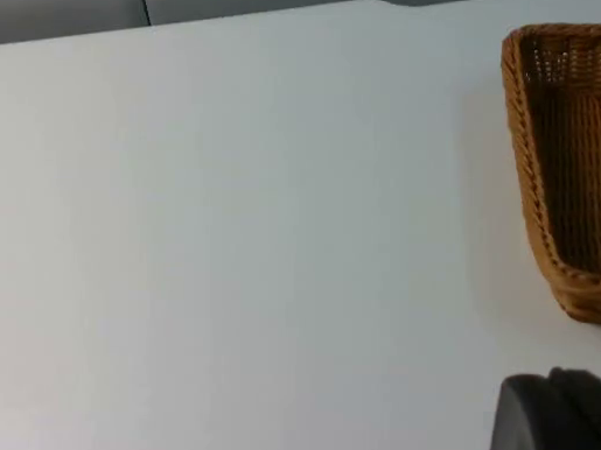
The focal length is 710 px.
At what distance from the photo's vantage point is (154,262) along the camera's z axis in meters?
0.549

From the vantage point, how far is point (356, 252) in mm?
545

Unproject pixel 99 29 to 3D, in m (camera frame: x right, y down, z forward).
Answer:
(-0.237, -0.231, 0.844)

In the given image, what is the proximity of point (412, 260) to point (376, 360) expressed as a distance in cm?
9.0

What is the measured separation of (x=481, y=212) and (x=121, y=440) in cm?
31.1

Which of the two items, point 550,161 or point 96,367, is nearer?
point 96,367

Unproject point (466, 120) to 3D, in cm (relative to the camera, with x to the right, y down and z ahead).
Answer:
(14.5, -9.2, 63.2)

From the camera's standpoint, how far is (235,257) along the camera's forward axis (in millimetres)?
548

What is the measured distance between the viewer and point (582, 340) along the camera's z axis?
1.583ft

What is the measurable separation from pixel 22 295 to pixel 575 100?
0.483 meters

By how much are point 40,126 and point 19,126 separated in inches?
0.81

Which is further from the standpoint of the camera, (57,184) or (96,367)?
(57,184)

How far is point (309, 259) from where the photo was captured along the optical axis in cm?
54.2

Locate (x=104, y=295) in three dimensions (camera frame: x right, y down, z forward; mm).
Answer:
(-146, 53, 531)

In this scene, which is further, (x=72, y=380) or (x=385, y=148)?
(x=385, y=148)

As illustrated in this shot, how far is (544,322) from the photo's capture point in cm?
49.4

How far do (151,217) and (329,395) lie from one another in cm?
21.5

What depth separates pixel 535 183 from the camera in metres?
0.514

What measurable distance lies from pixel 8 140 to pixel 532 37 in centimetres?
47.3

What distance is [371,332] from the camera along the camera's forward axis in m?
0.498

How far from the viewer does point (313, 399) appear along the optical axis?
46.7 centimetres
